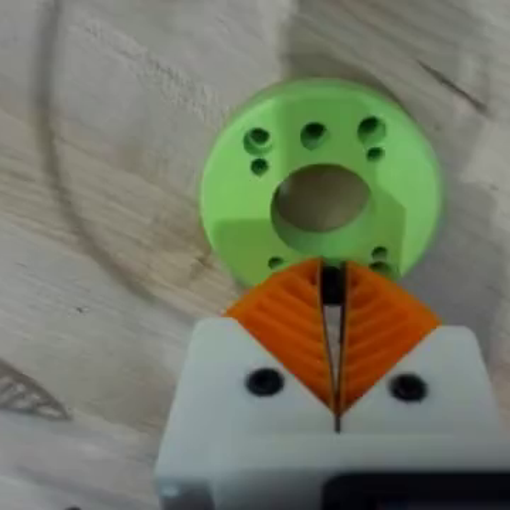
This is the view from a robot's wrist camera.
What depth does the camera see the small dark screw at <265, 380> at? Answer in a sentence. I'd say 14.2 cm.
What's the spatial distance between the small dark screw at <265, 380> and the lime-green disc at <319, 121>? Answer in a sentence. The distance is about 8.4 cm.
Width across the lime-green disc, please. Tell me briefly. Just about 8.3 cm.
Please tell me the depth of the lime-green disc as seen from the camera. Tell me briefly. Estimated at 17.0 cm.
